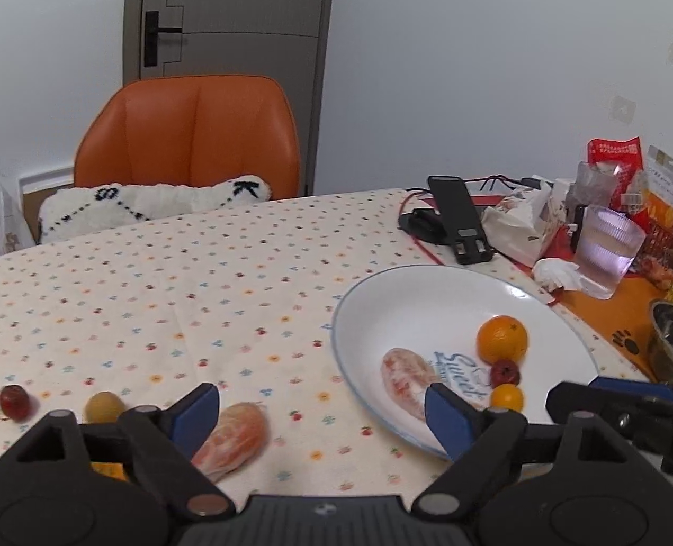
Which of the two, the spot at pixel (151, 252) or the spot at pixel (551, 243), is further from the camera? the spot at pixel (551, 243)
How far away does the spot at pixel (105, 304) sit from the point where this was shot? 308 mm
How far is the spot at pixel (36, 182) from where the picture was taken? 1229 mm
